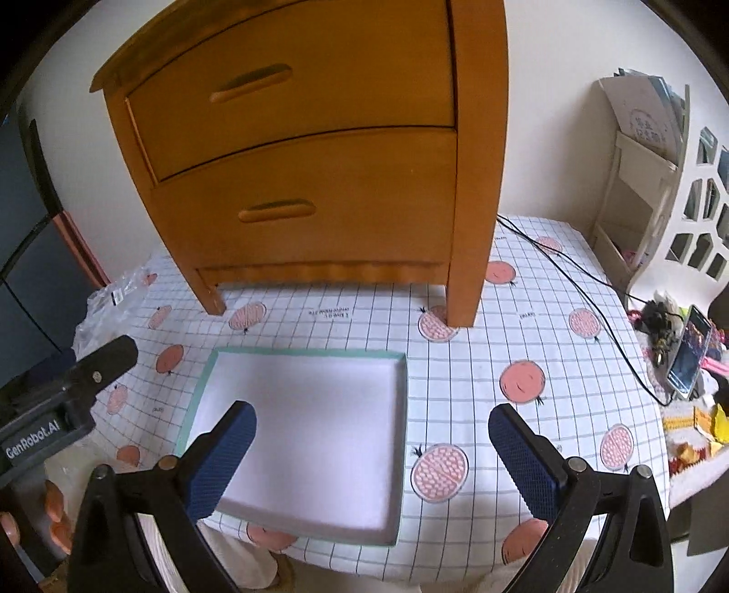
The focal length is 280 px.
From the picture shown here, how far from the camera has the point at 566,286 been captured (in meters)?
0.435

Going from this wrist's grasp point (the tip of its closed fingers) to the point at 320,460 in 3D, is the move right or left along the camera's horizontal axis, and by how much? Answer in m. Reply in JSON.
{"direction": "left", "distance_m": 0.057}

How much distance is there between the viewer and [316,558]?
0.722 feet

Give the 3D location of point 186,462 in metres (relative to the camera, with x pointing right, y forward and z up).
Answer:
(-0.056, 0.065, -0.044)

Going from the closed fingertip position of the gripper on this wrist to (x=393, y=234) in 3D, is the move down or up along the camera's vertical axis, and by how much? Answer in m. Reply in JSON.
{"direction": "up", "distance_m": 0.131}

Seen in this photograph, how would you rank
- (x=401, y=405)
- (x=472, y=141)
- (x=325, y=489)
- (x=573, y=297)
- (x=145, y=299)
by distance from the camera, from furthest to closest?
(x=145, y=299), (x=573, y=297), (x=401, y=405), (x=325, y=489), (x=472, y=141)

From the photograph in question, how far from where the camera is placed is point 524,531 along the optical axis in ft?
0.686

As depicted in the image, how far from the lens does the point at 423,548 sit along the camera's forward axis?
0.220 metres

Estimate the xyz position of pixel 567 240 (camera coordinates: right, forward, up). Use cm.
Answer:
(47.4, 52.6, 18.7)

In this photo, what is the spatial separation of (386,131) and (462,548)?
42.7cm

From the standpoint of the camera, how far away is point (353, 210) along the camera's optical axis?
0.946ft

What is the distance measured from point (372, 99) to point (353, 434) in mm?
361

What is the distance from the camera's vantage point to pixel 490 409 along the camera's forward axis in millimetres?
317

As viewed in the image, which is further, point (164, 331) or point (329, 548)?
point (164, 331)

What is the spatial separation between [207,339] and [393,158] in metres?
0.415

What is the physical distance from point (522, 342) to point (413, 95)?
35.3 cm

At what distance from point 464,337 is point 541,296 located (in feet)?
0.594

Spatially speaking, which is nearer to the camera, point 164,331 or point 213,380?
point 213,380

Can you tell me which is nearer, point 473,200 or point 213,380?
point 473,200

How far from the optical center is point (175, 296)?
1.758ft

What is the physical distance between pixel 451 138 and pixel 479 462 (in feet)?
1.122

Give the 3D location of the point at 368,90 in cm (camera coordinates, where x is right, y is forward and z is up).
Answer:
(0.1, 20.0, 21.4)

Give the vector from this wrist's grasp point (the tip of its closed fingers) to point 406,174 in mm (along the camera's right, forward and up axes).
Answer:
(37, 121, 179)

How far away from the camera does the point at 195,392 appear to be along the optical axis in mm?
354

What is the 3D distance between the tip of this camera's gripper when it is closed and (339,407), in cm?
22.8

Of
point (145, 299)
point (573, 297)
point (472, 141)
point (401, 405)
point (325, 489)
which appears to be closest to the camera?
point (472, 141)

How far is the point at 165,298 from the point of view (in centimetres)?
53.9
